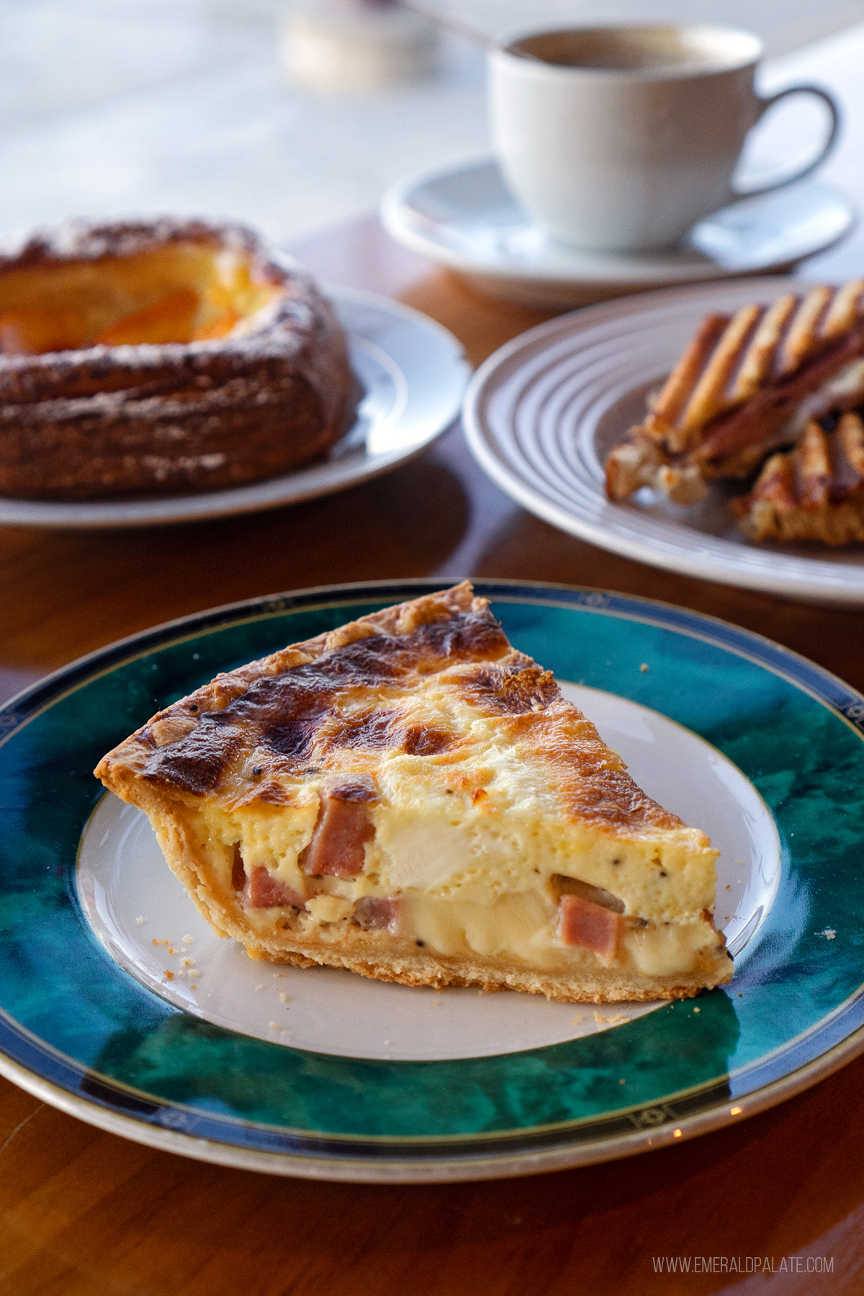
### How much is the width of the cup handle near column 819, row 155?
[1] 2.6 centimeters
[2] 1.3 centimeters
1

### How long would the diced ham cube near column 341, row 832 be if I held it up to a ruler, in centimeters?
1.9 centimeters

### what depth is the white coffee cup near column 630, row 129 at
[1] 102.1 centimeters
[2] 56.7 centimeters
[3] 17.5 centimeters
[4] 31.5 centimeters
2

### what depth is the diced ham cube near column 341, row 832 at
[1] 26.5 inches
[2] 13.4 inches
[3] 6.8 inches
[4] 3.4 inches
2

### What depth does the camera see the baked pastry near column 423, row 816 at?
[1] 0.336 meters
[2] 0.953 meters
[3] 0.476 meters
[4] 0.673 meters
1

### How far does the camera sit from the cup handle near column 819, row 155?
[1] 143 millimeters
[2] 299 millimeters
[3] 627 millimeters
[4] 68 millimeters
3

